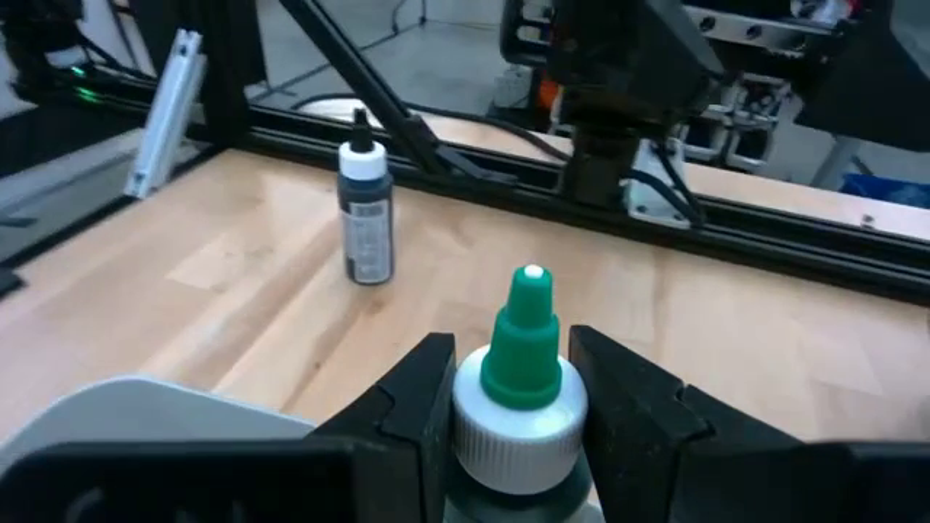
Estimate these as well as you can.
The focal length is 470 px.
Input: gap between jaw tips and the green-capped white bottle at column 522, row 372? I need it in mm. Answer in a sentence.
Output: The gap between the jaw tips and the green-capped white bottle at column 522, row 372 is about 28 millimeters.
